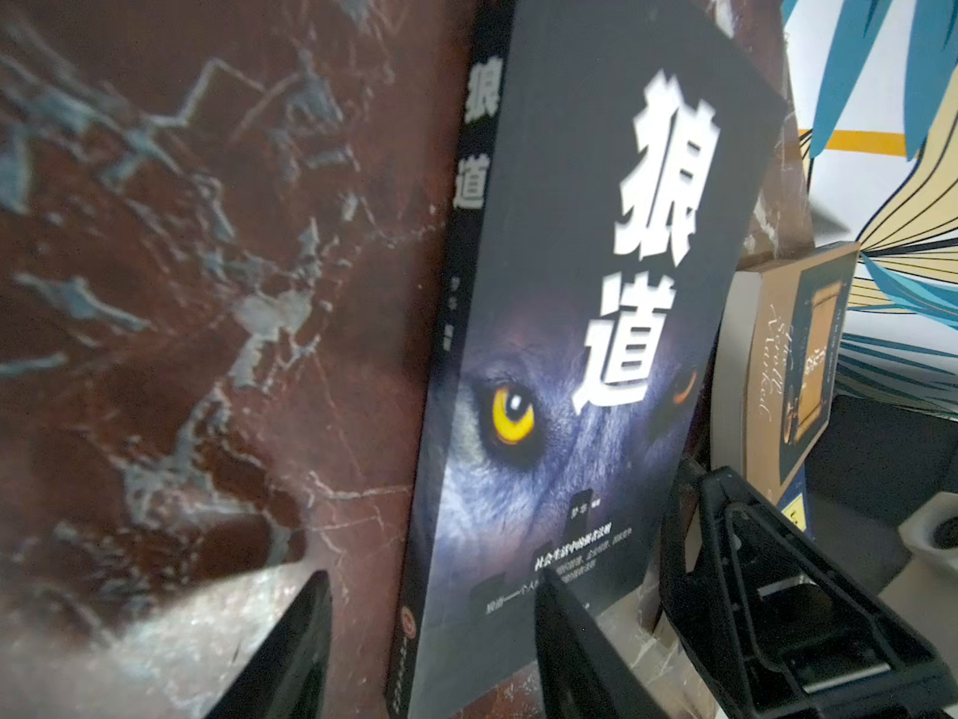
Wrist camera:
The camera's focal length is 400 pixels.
gripper approach distance the tan-brown book located at [782, 323] - 16cm.
required lateral move for the tan-brown book located at [782, 323] - Right.
claw alignment to the yellow eye located at [511, 402] - Right 2cm; up 3cm.
